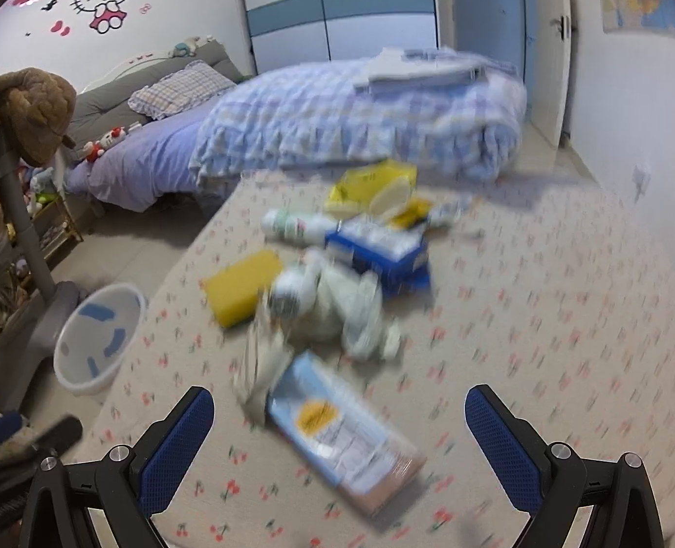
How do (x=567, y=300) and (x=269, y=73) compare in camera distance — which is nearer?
(x=567, y=300)

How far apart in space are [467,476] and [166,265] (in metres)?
1.03

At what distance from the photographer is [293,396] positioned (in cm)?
19.3

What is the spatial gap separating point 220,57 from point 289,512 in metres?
2.67

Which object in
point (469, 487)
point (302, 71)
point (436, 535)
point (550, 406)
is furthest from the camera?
point (302, 71)

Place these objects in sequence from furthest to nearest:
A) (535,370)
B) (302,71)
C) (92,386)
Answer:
(302,71) > (92,386) > (535,370)

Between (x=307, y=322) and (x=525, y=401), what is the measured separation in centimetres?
19.6

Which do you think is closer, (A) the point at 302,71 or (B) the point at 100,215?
(A) the point at 302,71

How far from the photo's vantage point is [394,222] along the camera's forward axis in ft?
1.12

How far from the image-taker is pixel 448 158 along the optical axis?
42.8cm

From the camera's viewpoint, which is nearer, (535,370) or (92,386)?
(535,370)

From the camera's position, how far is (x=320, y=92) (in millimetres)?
483

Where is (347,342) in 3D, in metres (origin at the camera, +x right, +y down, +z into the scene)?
(0.008, 0.053, 0.230)

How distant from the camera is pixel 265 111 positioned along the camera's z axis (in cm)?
52.8

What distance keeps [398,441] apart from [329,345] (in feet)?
0.38

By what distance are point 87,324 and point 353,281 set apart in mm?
445

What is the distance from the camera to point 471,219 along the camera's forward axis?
0.39 metres

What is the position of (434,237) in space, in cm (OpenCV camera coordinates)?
(12.1, -4.7, 36.2)

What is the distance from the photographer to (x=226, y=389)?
237 millimetres

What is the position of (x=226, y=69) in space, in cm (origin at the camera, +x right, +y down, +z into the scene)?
(-85.4, -161.0, 182.4)

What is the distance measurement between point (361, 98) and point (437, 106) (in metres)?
0.12

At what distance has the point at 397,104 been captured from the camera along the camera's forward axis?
419mm

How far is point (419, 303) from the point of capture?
287 mm
